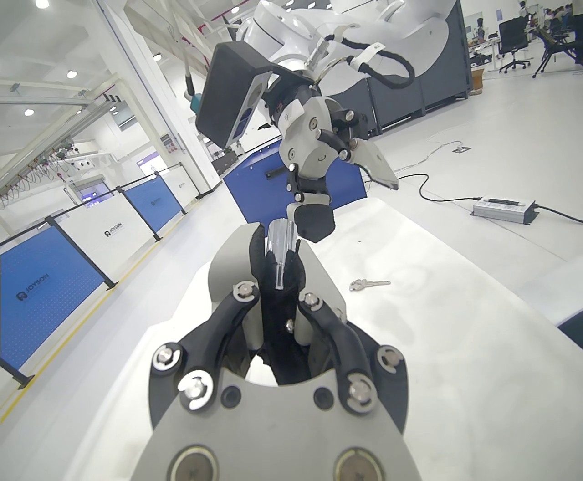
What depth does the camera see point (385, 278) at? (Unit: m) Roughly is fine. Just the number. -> 0.35
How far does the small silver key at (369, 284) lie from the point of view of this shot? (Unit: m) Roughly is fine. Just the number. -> 0.35
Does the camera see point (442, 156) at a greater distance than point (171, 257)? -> no
